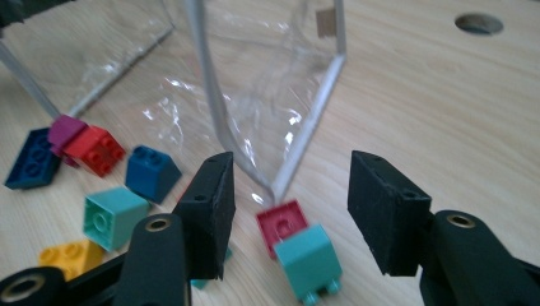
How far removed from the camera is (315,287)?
6.24 inches

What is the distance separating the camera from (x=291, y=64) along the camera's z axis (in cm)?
31.0

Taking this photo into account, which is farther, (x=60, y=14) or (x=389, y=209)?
(x=60, y=14)

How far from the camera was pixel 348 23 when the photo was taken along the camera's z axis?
1.138ft

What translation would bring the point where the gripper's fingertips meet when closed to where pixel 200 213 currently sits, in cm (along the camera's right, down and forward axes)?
(-2.7, 0.7, -4.1)

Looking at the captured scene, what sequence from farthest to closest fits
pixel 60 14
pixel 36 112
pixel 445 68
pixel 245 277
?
pixel 60 14 > pixel 36 112 > pixel 445 68 > pixel 245 277

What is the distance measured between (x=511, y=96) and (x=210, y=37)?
0.33m

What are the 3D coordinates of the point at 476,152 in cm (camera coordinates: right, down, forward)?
(16.6, -0.1, 21.9)

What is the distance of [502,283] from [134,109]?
0.31 meters

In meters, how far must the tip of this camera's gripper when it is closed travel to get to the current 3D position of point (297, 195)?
0.10

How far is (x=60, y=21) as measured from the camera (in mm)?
437

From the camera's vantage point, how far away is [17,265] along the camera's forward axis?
0.665 feet

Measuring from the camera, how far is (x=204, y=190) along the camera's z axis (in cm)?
7.7

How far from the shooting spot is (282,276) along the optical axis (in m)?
0.18

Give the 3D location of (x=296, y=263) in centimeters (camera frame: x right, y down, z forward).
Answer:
(1.5, 6.0, 15.3)

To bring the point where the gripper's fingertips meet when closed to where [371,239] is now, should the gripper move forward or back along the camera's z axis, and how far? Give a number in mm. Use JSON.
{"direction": "back", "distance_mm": 27}

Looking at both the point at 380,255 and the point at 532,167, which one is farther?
the point at 532,167

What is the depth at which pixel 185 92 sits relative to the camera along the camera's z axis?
0.983 ft

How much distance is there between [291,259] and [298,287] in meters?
0.02

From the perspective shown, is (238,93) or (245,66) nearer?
(238,93)

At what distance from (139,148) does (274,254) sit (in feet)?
0.43

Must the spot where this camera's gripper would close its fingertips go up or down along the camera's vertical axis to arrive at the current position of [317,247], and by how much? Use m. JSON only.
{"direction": "down", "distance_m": 0.045}

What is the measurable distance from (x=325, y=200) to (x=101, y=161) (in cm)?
19.0

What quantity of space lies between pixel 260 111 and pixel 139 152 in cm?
11.6

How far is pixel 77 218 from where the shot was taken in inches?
8.69

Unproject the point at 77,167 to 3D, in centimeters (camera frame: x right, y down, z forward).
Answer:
(-17.6, 1.3, 25.1)

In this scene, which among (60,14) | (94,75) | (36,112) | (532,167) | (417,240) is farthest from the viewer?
(60,14)
